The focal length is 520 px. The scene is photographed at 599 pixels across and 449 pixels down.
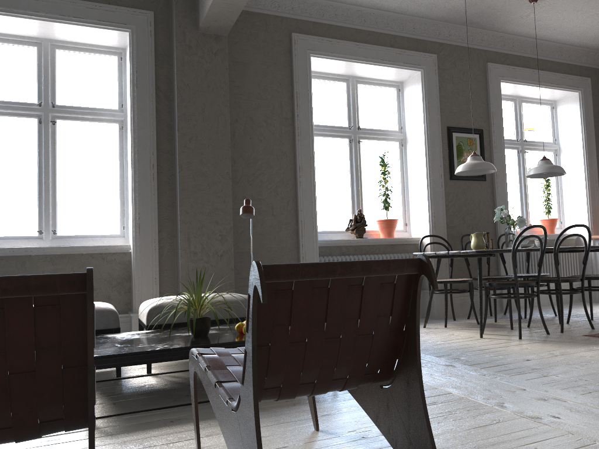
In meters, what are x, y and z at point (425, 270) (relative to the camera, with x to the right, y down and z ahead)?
(0.29, 0.13, 1.44)

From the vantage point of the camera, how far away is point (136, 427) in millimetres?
2286

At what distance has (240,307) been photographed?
3675 mm

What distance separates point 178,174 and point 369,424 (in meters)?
2.96

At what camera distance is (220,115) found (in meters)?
4.64

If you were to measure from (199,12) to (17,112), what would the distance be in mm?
1803

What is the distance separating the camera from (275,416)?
7.77 ft

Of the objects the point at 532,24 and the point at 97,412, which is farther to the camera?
the point at 532,24

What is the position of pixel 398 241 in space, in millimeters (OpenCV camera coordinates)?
(844, 191, 5740)

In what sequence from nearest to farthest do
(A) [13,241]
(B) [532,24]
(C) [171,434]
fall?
(C) [171,434] → (A) [13,241] → (B) [532,24]

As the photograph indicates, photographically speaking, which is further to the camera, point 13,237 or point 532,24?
point 532,24

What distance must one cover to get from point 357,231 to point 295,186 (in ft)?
3.01

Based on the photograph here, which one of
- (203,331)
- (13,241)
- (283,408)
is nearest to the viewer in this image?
(283,408)

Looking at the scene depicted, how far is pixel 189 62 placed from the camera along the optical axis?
4.56 m

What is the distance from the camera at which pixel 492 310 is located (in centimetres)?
597

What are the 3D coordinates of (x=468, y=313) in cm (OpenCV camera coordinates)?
(157, 95, 554)

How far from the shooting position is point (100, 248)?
449 centimetres

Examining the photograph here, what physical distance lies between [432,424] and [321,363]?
3.16 feet

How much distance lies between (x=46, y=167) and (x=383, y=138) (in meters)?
3.50

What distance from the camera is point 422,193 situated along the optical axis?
583 cm

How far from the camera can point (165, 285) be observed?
4529 mm

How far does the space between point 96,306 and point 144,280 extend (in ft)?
3.56
